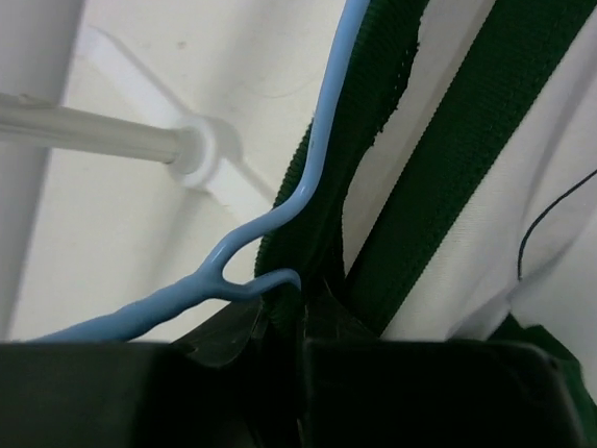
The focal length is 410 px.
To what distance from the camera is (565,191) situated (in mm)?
198

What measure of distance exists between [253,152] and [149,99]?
0.362ft

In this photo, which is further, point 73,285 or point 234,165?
point 73,285

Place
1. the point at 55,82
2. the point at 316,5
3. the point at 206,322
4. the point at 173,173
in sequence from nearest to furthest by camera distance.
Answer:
the point at 206,322 → the point at 316,5 → the point at 173,173 → the point at 55,82

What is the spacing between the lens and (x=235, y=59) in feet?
1.041

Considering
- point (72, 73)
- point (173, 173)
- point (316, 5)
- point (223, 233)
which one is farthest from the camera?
point (72, 73)

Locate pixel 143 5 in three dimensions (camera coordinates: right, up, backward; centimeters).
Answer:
(-14.2, 20.0, -37.2)

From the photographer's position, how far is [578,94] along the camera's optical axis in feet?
0.597

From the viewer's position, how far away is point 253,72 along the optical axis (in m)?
0.309

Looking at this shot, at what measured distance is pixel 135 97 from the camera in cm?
35.5

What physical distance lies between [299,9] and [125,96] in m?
0.176

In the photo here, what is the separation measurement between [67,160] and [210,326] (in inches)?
17.52

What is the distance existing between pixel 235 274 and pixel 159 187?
116mm

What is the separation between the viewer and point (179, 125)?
0.312 metres

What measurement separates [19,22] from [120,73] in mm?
174

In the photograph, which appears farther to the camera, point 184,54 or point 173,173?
point 184,54

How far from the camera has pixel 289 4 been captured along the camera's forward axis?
28.9cm

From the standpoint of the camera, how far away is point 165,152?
28.3cm

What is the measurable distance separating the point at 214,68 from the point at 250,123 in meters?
0.061

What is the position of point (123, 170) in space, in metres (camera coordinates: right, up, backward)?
(-0.172, 0.053, -0.401)

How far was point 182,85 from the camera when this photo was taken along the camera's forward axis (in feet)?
1.150

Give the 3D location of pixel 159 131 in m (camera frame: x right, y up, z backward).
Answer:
(-0.095, 0.063, -0.281)
